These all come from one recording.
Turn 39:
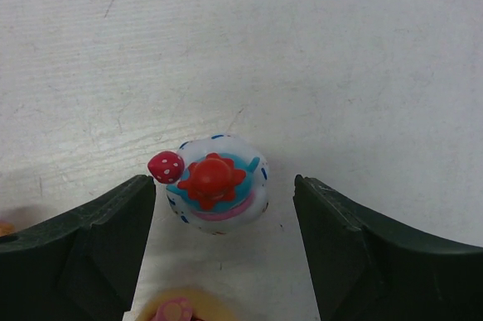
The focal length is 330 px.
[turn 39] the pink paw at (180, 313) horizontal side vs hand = left
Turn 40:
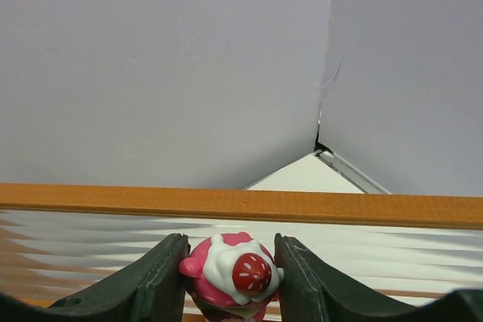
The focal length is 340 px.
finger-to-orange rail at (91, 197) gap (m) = 0.122
